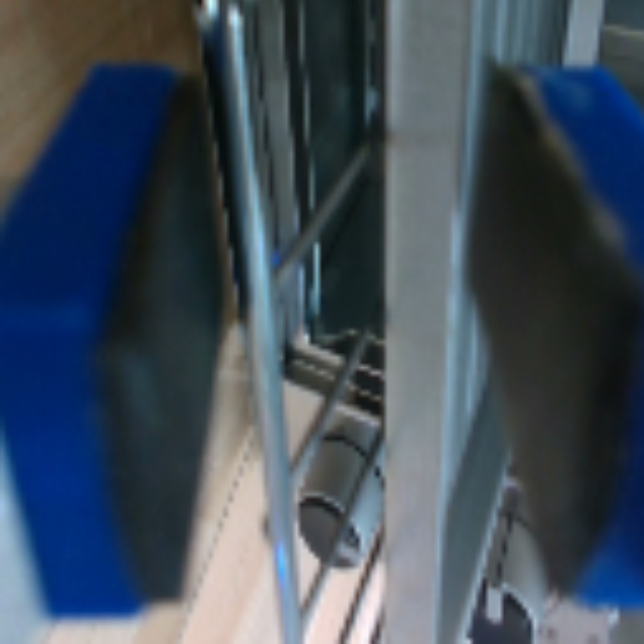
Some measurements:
(1) For the spot at pixel <560, 621> and the spot at pixel <423, 357>, how much farther from the camera is the first, in inches? Number only.
Solution: 5.3
(2) Given the spot at pixel <367, 251> and the spot at pixel <514, 540>, return the one closer to the camera.
Solution: spot at pixel <514, 540>
(3) How far back from the lens is the spot at pixel <327, 327>, in inches? Number only.
Solution: 9.7
(4) Distance of the spot at pixel <352, 240> relative to the spot at pixel <438, 438>, in inches? Number only.
Solution: 6.3
(5) Depth estimate for the spot at pixel <352, 240>, please. Report lengths in inches. Number only.
Solution: 10.4
(6) distance from camera to the spot at pixel <438, 438>, in inches? Number only.
Solution: 4.3
